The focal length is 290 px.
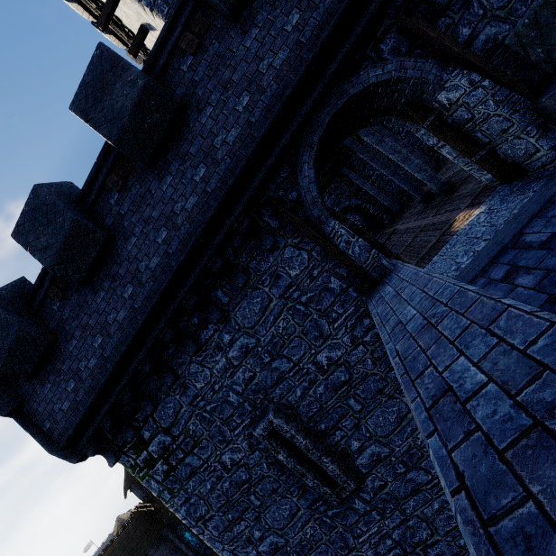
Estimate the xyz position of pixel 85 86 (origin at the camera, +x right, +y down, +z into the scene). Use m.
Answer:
(-3.57, -3.54, 5.33)

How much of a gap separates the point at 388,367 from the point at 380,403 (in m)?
0.80

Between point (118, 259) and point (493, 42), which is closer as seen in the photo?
point (493, 42)

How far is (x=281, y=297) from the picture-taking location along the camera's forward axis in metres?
6.07

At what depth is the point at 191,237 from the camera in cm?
582

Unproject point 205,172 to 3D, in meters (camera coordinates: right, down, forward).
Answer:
(-1.40, -2.04, 5.59)

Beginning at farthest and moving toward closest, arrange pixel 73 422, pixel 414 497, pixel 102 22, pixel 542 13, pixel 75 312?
pixel 102 22 → pixel 73 422 → pixel 75 312 → pixel 414 497 → pixel 542 13

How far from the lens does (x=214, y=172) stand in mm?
5552

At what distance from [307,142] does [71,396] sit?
7983mm

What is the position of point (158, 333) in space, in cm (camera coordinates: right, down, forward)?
(-265, 124, 635)

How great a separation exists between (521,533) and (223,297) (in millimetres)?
5776

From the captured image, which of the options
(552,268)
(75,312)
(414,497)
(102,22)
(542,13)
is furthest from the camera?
(102,22)

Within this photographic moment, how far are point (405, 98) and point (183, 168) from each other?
4.59 metres

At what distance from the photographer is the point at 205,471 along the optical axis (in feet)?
23.1

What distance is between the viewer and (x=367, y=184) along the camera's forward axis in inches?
772

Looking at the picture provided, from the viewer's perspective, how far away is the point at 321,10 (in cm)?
482

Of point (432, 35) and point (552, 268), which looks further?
point (432, 35)

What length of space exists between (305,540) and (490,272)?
7081mm

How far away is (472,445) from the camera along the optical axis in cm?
136

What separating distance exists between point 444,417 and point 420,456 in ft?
17.9

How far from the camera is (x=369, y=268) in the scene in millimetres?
5425

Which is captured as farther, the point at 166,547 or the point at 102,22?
the point at 166,547

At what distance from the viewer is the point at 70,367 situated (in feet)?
22.6
